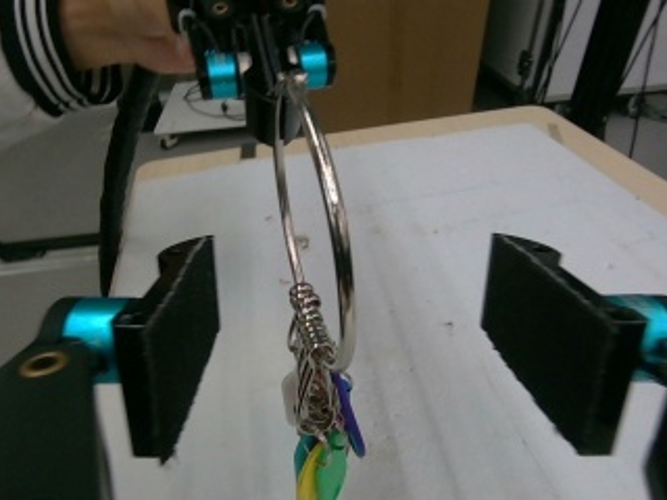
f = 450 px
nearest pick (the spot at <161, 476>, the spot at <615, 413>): the spot at <615, 413>
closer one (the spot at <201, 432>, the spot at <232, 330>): the spot at <201, 432>
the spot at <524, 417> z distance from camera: 11 inches
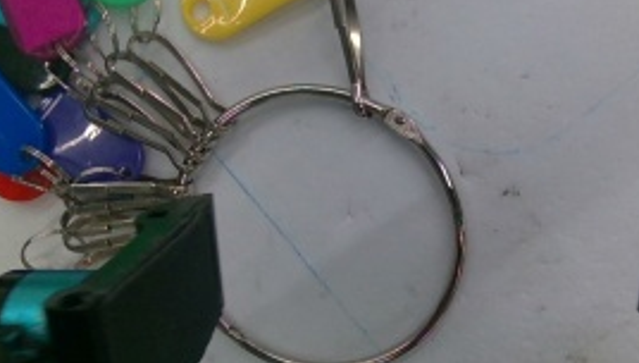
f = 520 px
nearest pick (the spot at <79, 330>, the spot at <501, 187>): the spot at <79, 330>
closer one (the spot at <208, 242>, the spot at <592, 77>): the spot at <208, 242>
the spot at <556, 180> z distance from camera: 6 inches
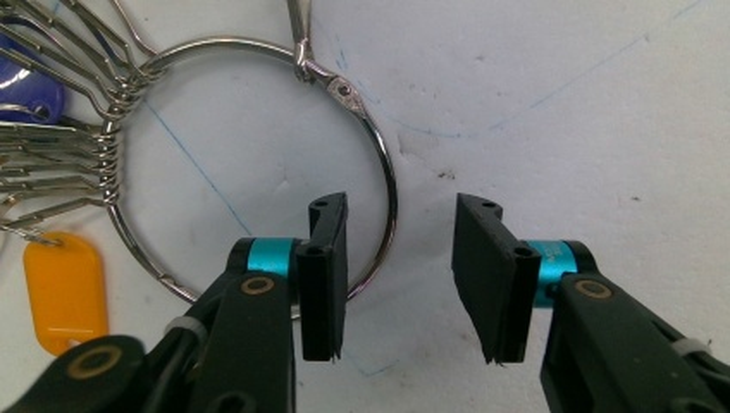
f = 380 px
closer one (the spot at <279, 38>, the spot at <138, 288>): the spot at <279, 38>
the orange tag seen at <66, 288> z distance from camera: 5 inches
